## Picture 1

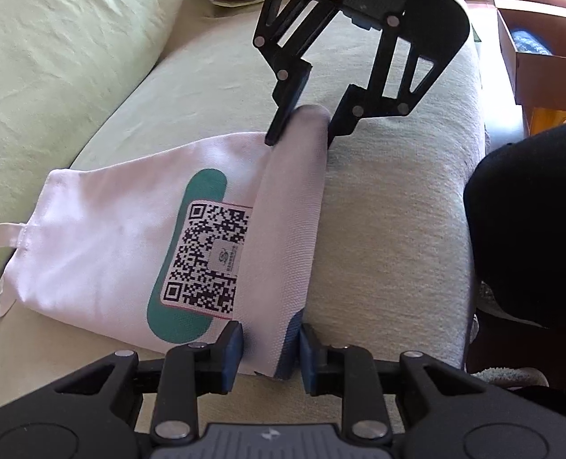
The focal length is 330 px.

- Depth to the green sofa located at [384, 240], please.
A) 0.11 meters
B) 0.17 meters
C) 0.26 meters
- B)
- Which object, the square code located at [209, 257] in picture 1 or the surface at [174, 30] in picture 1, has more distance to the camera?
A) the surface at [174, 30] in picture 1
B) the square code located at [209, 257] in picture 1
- A)
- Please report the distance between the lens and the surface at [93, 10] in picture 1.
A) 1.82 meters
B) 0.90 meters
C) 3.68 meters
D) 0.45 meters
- D)
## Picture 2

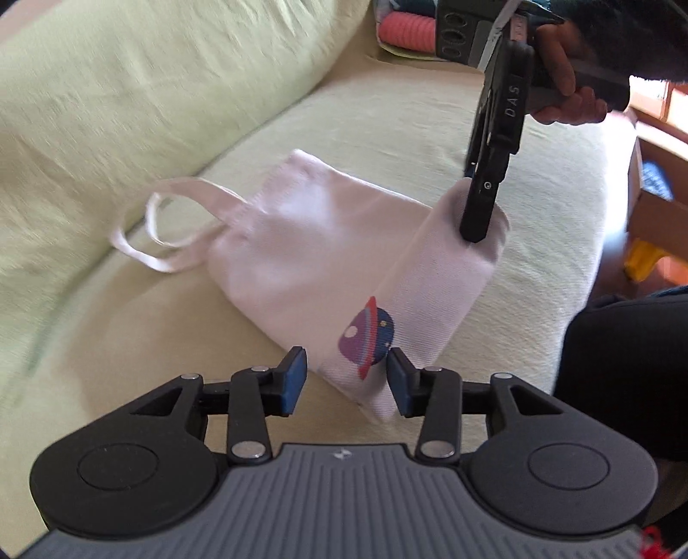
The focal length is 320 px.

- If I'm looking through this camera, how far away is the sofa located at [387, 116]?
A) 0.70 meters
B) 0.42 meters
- B)
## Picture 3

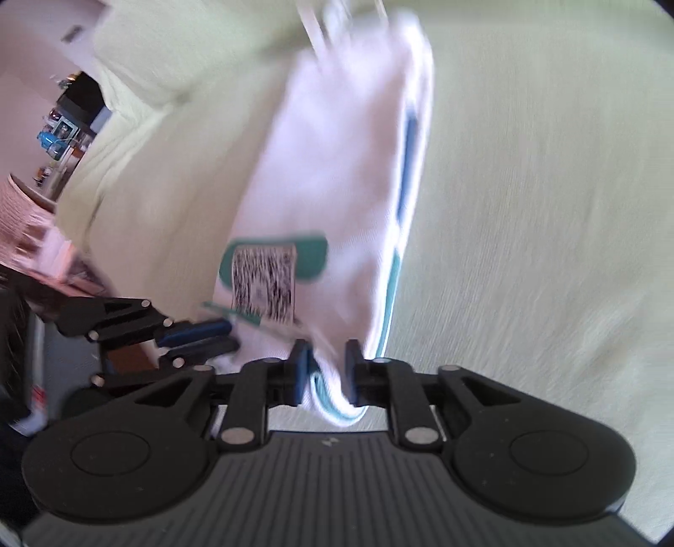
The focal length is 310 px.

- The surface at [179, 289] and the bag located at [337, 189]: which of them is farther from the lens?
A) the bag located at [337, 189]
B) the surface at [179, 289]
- B)
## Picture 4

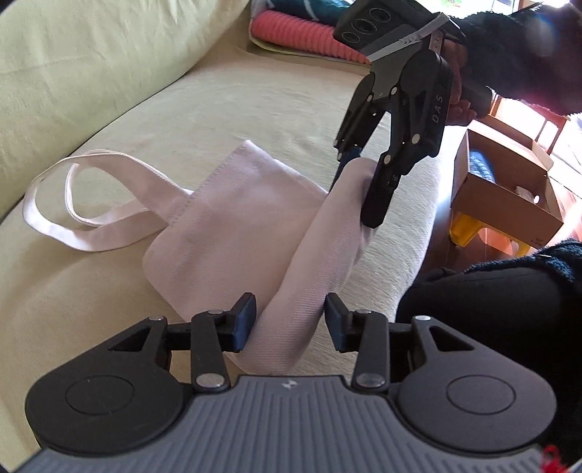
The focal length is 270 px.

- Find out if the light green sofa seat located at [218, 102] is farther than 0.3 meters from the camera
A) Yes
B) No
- A)
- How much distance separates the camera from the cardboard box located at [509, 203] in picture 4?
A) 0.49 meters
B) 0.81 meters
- A)
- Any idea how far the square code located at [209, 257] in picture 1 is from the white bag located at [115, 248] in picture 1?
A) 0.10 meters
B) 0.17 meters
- A)
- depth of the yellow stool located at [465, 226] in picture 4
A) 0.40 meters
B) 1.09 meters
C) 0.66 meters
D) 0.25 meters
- C)
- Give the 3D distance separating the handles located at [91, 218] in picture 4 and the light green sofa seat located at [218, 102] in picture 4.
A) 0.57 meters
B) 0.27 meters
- B)
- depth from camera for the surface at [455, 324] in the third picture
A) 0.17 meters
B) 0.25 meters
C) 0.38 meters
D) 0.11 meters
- A)
